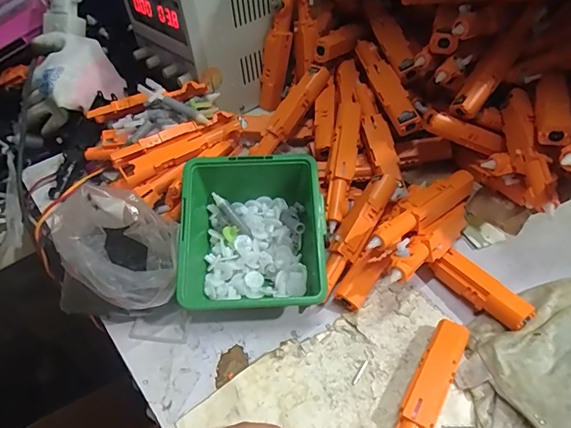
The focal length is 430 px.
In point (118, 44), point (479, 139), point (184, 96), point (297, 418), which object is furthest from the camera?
point (118, 44)

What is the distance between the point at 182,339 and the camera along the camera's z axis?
333mm

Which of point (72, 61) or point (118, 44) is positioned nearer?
point (72, 61)

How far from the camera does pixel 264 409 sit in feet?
0.98

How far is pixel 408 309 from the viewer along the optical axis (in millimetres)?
347

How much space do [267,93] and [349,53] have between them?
96 millimetres

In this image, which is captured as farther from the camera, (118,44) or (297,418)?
(118,44)

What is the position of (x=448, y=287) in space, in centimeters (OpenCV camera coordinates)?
(13.4, 6.0, 35.5)

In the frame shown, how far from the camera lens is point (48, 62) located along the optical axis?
456mm

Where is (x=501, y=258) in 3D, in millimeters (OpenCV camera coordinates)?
(187, 39, 374)

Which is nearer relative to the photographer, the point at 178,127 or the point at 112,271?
the point at 112,271

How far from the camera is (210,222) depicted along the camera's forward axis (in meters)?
0.38

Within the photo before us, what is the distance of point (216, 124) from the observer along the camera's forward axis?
41.4cm

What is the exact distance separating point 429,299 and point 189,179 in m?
0.22

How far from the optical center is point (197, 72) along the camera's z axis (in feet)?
1.34

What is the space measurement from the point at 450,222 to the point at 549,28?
185mm

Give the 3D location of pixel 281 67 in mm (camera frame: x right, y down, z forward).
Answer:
(-4, -152, 450)

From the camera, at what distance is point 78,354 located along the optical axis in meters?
1.00

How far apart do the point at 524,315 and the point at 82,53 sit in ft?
1.57

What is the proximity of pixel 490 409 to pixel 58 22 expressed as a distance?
55.5 cm

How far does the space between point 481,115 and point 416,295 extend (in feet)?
0.54

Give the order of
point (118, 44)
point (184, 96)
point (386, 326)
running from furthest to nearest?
point (118, 44), point (184, 96), point (386, 326)

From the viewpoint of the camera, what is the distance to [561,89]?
0.34 m
